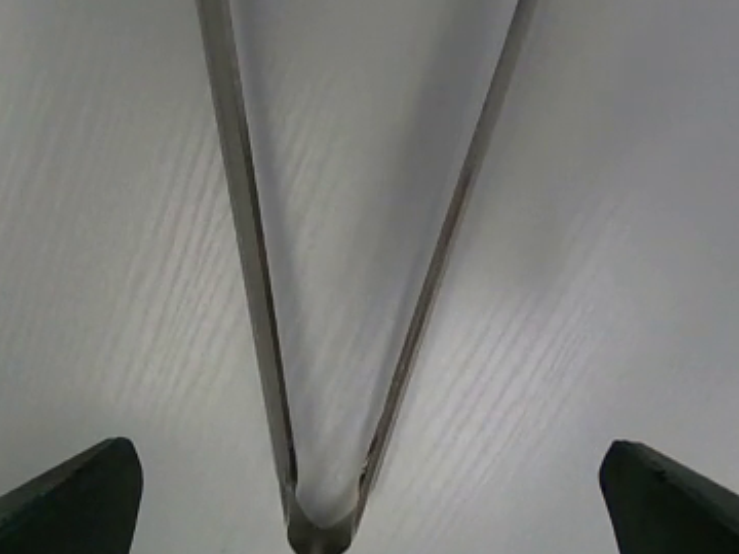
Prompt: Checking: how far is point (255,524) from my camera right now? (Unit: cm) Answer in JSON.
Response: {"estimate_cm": 27.3}

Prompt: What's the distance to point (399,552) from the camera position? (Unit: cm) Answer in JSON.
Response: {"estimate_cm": 27.1}

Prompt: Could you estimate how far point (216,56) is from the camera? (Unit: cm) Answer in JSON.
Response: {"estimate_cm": 23.9}

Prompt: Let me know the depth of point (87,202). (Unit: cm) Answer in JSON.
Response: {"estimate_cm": 25.2}

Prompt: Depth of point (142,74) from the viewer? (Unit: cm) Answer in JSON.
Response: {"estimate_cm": 24.2}

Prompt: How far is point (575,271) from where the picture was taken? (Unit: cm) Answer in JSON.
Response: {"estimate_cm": 24.4}

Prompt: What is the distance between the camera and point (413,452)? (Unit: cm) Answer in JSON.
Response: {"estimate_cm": 26.2}

